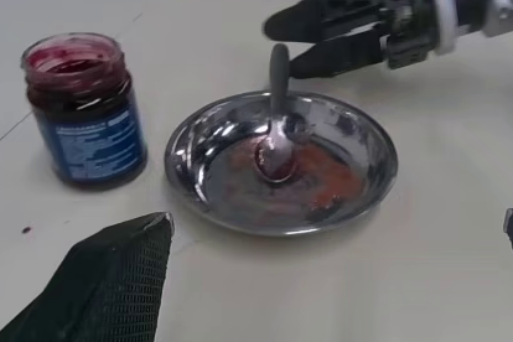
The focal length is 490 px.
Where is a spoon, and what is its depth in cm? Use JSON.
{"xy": [274, 161], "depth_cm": 31.0}
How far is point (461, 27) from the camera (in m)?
0.328
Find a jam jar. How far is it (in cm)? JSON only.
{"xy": [79, 82], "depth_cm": 25.3}
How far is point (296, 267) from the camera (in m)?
0.260
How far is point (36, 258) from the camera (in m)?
0.259
